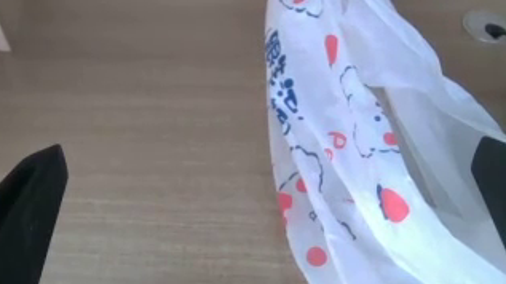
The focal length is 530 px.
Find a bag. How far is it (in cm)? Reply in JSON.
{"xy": [398, 246], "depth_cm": 39.3}
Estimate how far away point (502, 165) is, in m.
0.112
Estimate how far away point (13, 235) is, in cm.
9.8
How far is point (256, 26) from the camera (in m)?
0.639
